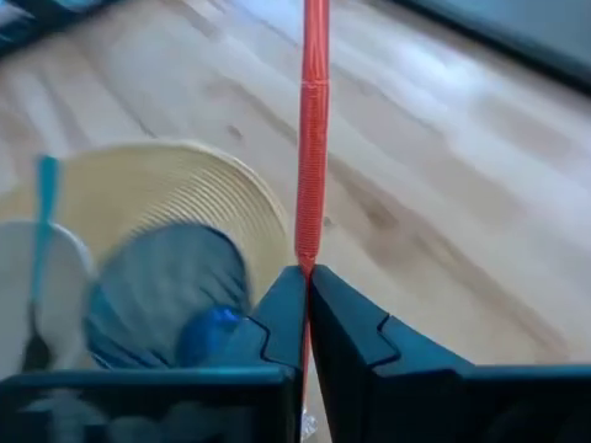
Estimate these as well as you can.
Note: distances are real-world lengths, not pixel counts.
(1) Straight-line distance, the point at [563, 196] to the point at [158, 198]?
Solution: 357 millimetres
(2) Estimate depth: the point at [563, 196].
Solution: 338 millimetres
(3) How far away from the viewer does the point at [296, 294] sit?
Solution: 86 millimetres
